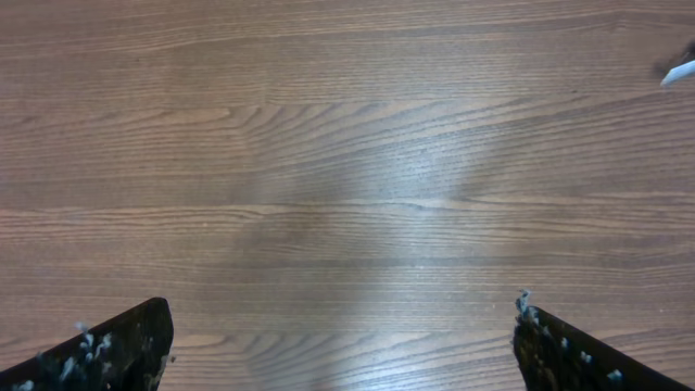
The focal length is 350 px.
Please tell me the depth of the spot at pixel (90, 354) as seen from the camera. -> Roughly 6.6 cm.
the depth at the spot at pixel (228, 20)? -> It's about 44.9 cm away.
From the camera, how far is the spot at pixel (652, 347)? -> About 41.7 cm.
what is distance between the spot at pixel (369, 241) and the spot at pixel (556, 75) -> 30.7 cm
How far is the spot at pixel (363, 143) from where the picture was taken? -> Depth: 43.7 cm.
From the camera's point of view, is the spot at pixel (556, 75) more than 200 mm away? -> yes
